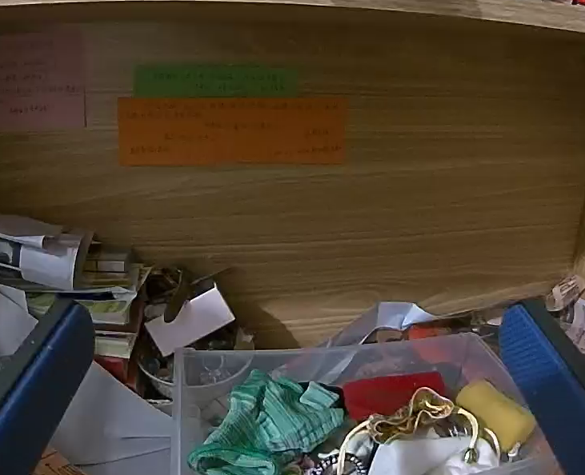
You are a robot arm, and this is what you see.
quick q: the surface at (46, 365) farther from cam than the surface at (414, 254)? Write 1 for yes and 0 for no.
0
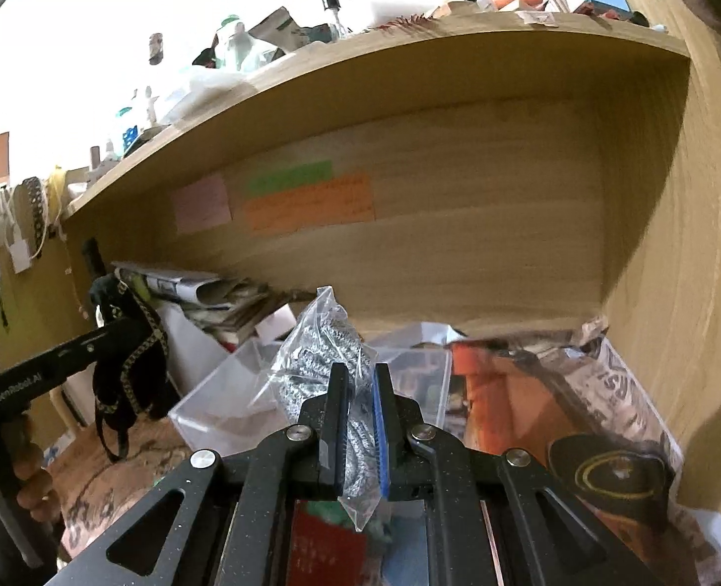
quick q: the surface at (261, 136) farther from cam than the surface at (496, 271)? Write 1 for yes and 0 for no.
0
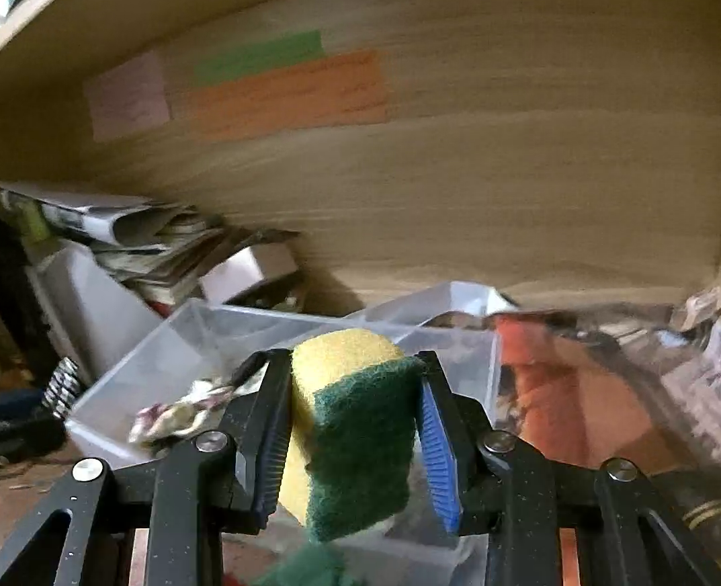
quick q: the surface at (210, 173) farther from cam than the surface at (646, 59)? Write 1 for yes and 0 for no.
1
